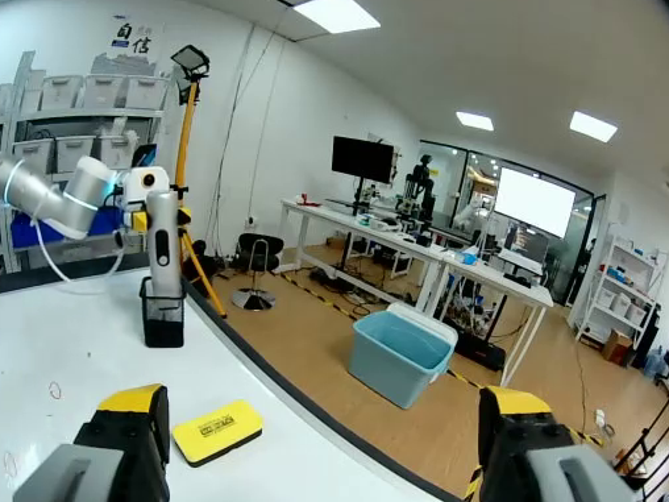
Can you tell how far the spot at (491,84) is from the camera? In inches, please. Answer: Close to 99.9 inches.
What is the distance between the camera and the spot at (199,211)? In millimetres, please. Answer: 2468 millimetres, roughly.
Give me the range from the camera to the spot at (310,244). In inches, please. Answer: 159.2 inches.
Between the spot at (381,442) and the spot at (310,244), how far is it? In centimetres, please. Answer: Roughly 317.8 centimetres.
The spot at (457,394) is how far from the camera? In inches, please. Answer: 58.3 inches or so.
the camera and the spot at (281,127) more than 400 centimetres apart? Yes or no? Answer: no
